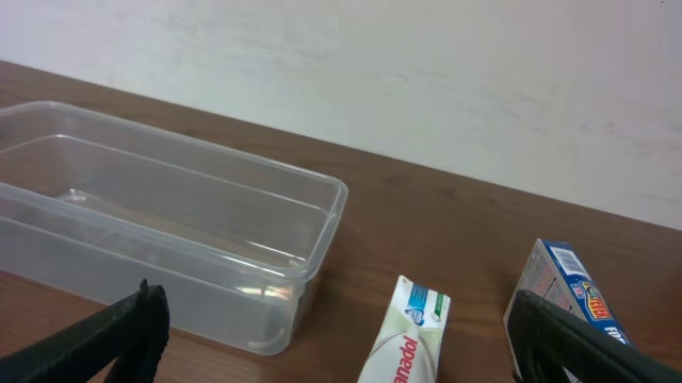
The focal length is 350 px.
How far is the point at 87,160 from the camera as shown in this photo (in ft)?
1.147

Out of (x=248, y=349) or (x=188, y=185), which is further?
(x=188, y=185)

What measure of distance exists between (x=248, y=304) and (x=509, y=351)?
0.236 m

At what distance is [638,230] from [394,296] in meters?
0.520

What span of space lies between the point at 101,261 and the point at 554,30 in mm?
607

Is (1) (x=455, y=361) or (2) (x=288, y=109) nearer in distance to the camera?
(1) (x=455, y=361)

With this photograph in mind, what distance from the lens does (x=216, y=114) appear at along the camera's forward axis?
2.083ft

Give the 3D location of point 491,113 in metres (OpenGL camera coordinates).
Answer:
(0.249, 0.124, -0.557)

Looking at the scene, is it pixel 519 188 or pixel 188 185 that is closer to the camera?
pixel 188 185

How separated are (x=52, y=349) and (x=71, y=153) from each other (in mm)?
368

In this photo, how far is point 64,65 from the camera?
2.083ft

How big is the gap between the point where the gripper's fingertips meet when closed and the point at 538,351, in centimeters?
5.0

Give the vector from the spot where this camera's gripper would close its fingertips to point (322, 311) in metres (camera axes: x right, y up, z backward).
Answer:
(-0.014, -0.073, -0.212)

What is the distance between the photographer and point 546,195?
1.987 ft

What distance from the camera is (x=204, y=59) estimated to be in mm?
589

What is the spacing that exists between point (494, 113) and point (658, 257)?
312 millimetres

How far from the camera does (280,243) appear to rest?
35.8cm

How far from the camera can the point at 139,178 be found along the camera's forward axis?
0.351m

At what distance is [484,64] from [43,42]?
0.766 metres

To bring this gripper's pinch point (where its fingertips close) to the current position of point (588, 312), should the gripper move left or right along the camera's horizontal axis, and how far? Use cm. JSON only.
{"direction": "right", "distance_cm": 15.8}

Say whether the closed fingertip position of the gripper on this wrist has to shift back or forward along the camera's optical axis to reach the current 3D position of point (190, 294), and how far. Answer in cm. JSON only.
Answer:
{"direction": "forward", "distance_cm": 14.5}

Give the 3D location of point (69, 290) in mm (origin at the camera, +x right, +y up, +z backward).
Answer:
(-218, -82, -278)

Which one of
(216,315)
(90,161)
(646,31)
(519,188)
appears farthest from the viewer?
(519,188)

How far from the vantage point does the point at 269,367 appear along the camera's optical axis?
254 millimetres

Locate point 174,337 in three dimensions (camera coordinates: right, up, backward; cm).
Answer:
(-12.5, -11.3, -26.1)

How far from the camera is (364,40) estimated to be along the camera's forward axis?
1.760 ft

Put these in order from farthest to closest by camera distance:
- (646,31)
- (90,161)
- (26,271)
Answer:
(646,31), (90,161), (26,271)
